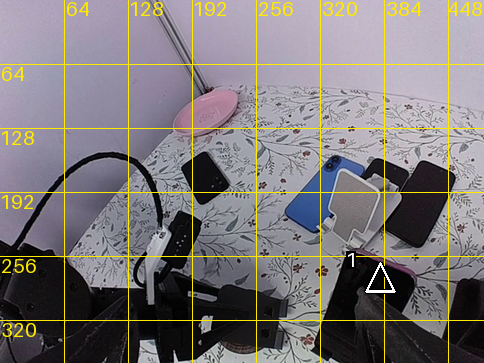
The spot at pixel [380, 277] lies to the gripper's right.
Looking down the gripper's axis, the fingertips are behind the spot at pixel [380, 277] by seven centimetres.
